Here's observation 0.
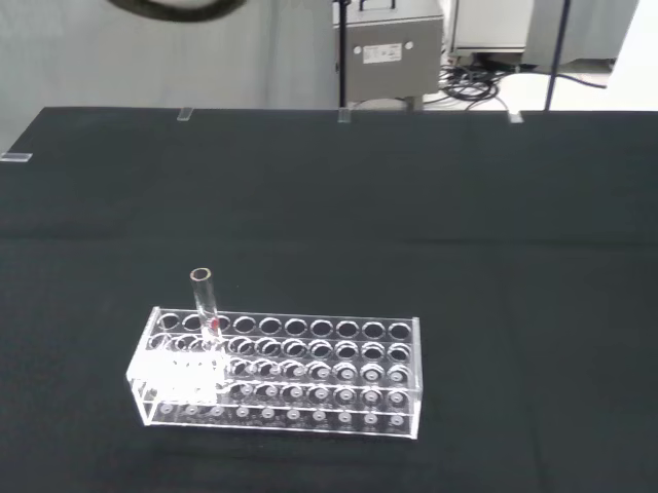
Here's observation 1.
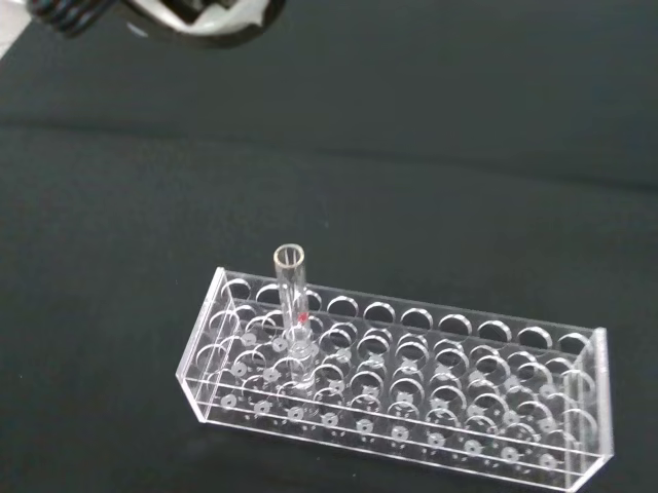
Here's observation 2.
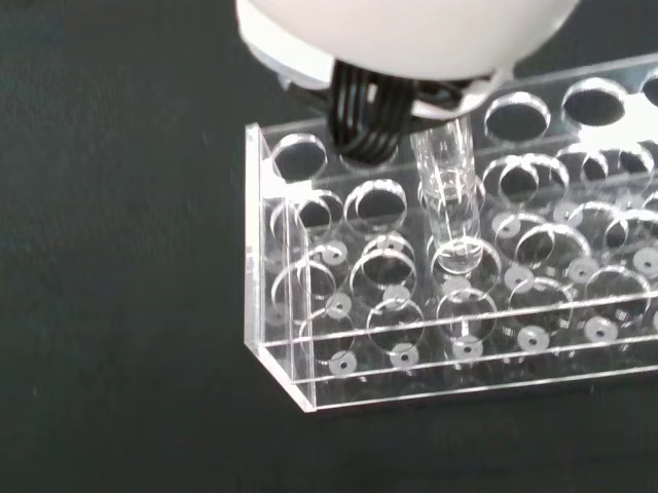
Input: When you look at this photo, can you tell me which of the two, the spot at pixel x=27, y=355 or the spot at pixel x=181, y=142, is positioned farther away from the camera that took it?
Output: Checking the spot at pixel x=27, y=355 against the spot at pixel x=181, y=142, the farther from the camera turns out to be the spot at pixel x=181, y=142.
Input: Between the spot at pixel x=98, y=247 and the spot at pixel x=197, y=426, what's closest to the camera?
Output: Of the spot at pixel x=98, y=247 and the spot at pixel x=197, y=426, the camera is closer to the spot at pixel x=197, y=426.
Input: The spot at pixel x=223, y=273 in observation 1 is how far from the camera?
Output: The spot at pixel x=223, y=273 in observation 1 is at a depth of 42.9 cm.
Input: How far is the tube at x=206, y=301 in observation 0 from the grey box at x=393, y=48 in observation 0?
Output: The distance of the tube at x=206, y=301 in observation 0 from the grey box at x=393, y=48 in observation 0 is about 180.6 cm.
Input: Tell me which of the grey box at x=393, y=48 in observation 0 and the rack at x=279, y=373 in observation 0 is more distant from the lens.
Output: Checking the grey box at x=393, y=48 in observation 0 against the rack at x=279, y=373 in observation 0, the farther from the camera turns out to be the grey box.
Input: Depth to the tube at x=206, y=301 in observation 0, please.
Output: The tube at x=206, y=301 in observation 0 is at a depth of 53.5 cm.
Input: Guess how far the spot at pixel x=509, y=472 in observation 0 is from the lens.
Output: Relative to the camera, the spot at pixel x=509, y=472 in observation 0 sits at a depth of 54.5 cm.
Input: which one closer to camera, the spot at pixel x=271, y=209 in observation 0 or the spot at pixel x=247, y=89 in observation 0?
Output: Looking at the spot at pixel x=271, y=209 in observation 0 and the spot at pixel x=247, y=89 in observation 0, the camera sits closer to the spot at pixel x=271, y=209 in observation 0.
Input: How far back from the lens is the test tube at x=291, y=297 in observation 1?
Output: Measured from the camera, the test tube at x=291, y=297 in observation 1 is 35.9 cm away.
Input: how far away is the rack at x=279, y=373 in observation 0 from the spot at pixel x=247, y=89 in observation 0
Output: A string stretched from the spot at pixel x=247, y=89 in observation 0 to the rack at x=279, y=373 in observation 0 would measure 98.3 cm.
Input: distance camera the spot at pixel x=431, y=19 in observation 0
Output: Relative to the camera, the spot at pixel x=431, y=19 in observation 0 sits at a depth of 212.5 cm.
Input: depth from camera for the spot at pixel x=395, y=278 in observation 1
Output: In camera coordinates, the spot at pixel x=395, y=278 in observation 1 has a depth of 50.3 cm.
